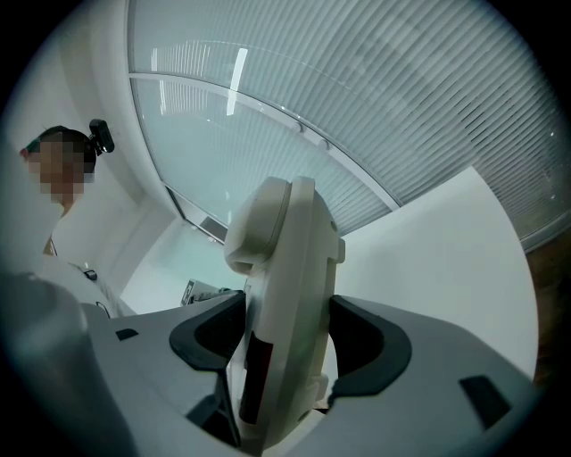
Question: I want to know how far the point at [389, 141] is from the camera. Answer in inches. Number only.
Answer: 11.1

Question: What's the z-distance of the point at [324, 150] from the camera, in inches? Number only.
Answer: 15.1

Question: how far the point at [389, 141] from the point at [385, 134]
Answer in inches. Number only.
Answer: 0.9

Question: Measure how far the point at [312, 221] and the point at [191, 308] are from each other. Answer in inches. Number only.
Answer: 3.7

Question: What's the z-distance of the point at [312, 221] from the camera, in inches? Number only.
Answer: 3.4

